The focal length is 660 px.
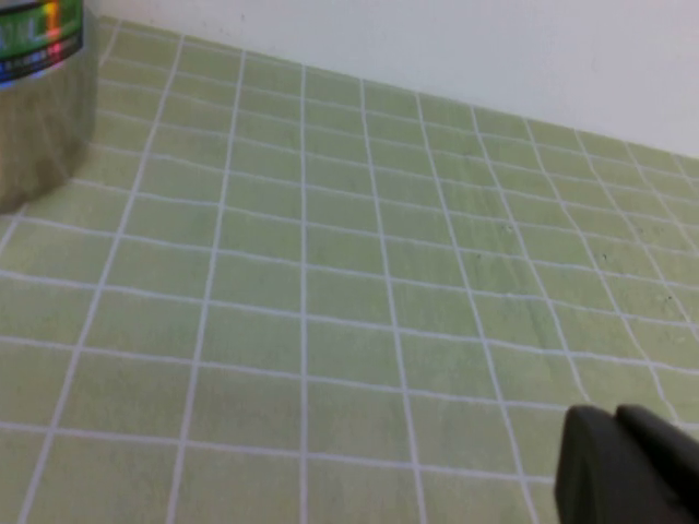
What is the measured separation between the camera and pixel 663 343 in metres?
0.41

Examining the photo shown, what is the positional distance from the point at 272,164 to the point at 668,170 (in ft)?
1.25

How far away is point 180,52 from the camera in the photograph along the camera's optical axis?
515 millimetres

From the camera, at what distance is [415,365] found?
0.34 meters

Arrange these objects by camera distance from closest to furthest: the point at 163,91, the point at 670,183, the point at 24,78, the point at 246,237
the point at 24,78
the point at 246,237
the point at 163,91
the point at 670,183

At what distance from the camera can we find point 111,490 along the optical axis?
24.5 cm

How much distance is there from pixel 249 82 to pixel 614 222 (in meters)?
0.30

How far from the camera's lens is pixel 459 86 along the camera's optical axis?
585mm

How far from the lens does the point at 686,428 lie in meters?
0.36

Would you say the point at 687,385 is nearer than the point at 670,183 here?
Yes

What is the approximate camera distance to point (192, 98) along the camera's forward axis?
471mm

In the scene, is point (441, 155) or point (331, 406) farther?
point (441, 155)

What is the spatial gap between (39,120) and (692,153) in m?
0.58

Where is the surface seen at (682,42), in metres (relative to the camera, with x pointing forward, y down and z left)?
(0.569, -0.200, -0.285)

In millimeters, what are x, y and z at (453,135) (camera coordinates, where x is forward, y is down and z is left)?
(544, -115, -87)

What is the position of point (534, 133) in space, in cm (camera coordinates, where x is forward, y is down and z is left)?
(58.8, -12.6, -16.5)

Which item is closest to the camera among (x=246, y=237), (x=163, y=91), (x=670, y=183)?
(x=246, y=237)

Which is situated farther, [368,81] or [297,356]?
[368,81]

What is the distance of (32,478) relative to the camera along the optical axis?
240 millimetres

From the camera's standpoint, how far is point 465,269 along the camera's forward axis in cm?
41.0

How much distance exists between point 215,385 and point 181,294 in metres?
0.06

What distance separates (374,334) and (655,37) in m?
0.41

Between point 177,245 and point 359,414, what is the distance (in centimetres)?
13.5
